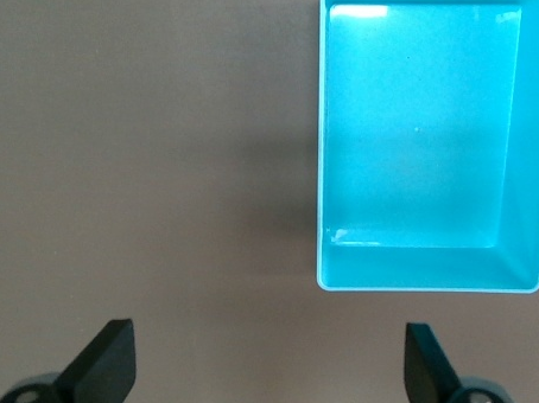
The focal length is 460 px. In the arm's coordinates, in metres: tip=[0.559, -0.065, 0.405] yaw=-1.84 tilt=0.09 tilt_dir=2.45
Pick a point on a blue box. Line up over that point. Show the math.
Blue box: at (445, 70)
Spot straight below the gripper: (304, 152)
Error right in the picture ≈ 0.166 m
Error up in the picture ≈ 0.098 m
Picture right, in the arm's axes = (cos(yaw), sin(yaw)) = (cos(-1.84), sin(-1.84)) = (-0.266, -0.964)
Picture up, in the arm's axes = (-sin(yaw), cos(yaw)) = (0.964, -0.266)
Move = error right * picture right + error up * picture up = 0.166 * (-0.266, -0.964) + 0.098 * (0.964, -0.266) = (0.050, -0.186) m
Goal = tip + move = (0.559, -0.065) + (0.050, -0.186) = (0.609, -0.251) m
Distance to move = sqrt(0.050^2 + (-0.186)^2) = 0.193 m
Lined up before the move (within 0.02 m)? 0.193 >= 0.02, so no
